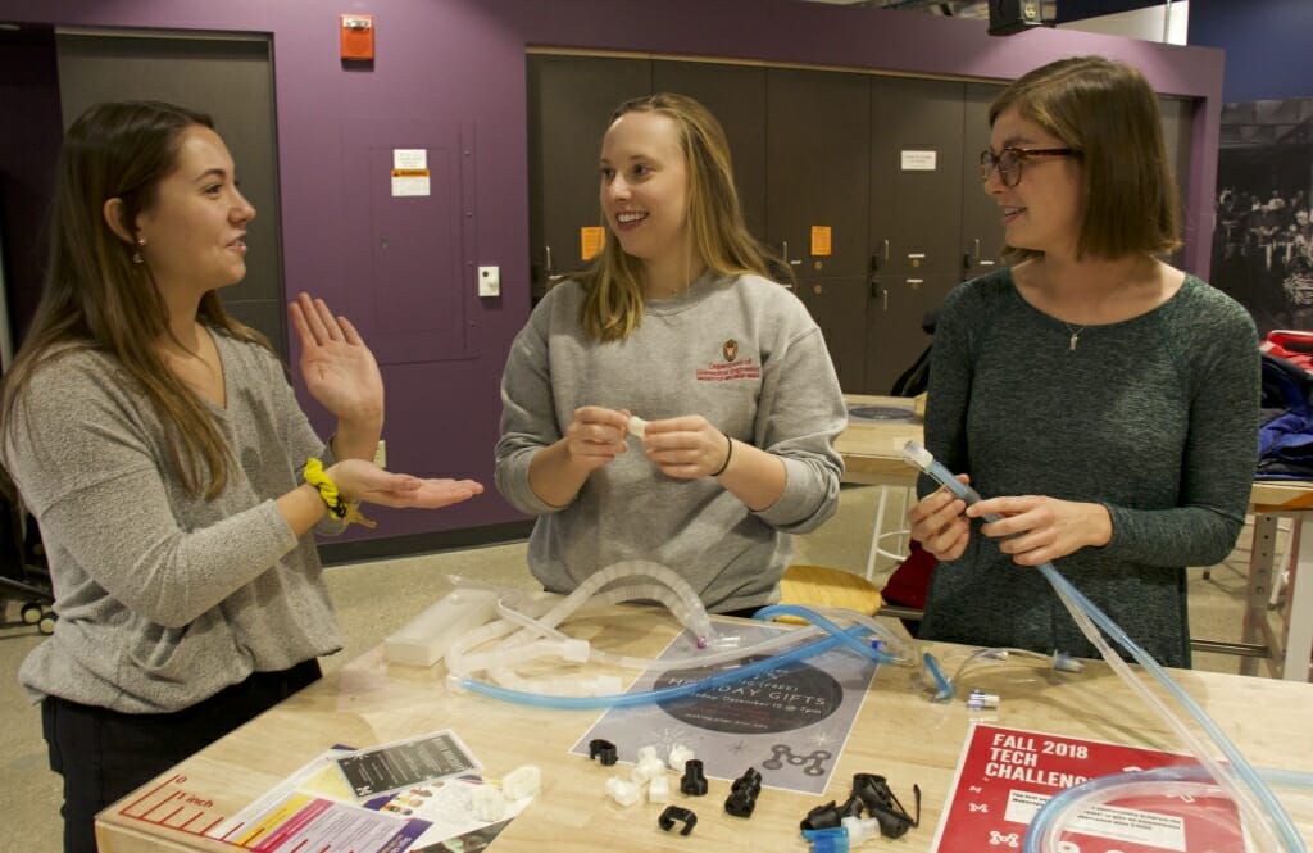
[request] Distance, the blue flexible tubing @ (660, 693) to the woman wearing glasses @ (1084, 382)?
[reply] 0.59m
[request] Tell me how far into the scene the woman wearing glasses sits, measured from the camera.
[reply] 1.84m
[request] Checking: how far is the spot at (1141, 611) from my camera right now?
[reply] 1.85m
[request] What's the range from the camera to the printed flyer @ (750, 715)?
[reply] 1.69m
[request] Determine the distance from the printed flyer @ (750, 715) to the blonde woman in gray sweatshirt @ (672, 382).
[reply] 0.48m
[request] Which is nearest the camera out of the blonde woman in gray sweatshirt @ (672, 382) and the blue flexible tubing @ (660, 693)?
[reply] The blue flexible tubing
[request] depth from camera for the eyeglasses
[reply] 1.84m
